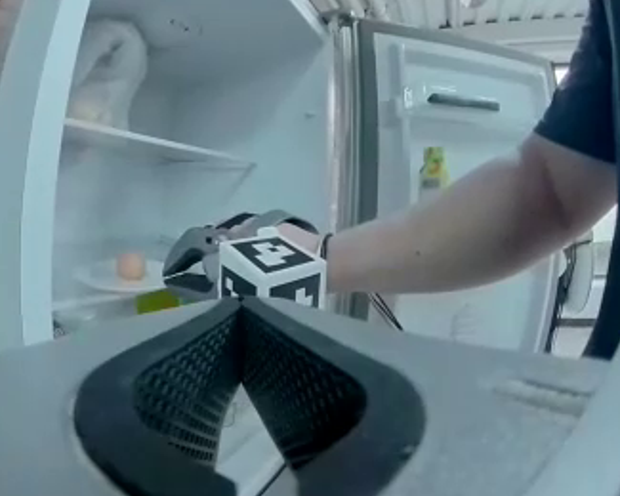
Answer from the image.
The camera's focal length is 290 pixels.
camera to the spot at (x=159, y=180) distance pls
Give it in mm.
628mm
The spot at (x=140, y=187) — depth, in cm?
58.5cm
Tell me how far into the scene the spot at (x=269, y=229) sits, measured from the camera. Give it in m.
0.269m
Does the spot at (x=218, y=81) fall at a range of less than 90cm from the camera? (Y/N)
Y
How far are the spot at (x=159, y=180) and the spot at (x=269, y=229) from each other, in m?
0.506m
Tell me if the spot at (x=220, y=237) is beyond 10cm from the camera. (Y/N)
Y
